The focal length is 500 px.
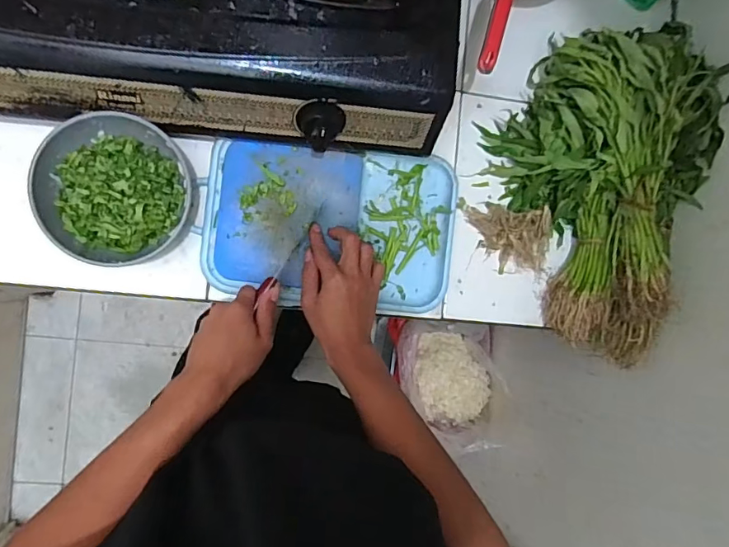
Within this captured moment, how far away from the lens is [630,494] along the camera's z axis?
72.5cm

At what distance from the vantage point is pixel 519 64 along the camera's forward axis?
68.2 cm

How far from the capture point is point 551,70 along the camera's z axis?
0.657 metres

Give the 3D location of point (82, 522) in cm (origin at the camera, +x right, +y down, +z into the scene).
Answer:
(-21.6, 19.1, 36.8)

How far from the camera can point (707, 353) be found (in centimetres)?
62.5

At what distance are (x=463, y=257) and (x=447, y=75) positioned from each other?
0.749ft

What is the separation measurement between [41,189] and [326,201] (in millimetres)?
306

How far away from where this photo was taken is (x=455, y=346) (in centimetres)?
113.5

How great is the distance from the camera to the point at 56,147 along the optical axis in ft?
1.678

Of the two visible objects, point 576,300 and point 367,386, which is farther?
point 576,300

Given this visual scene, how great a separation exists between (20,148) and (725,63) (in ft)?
2.731

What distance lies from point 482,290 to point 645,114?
27.6 centimetres

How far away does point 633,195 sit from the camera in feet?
1.936

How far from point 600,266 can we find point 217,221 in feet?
1.572

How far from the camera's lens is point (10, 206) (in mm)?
575

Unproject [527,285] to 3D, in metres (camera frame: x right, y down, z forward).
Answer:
(0.216, 0.016, 0.672)

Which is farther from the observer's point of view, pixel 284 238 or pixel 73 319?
pixel 73 319

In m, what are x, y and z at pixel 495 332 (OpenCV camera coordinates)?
(0.292, 0.132, 1.123)

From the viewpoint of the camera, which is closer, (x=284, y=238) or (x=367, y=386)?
(x=367, y=386)

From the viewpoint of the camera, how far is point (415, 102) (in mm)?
544

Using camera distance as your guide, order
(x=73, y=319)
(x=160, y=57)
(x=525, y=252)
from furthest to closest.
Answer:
(x=73, y=319)
(x=525, y=252)
(x=160, y=57)

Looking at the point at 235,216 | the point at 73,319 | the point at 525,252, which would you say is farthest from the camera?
the point at 73,319

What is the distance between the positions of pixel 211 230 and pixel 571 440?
68.1 cm
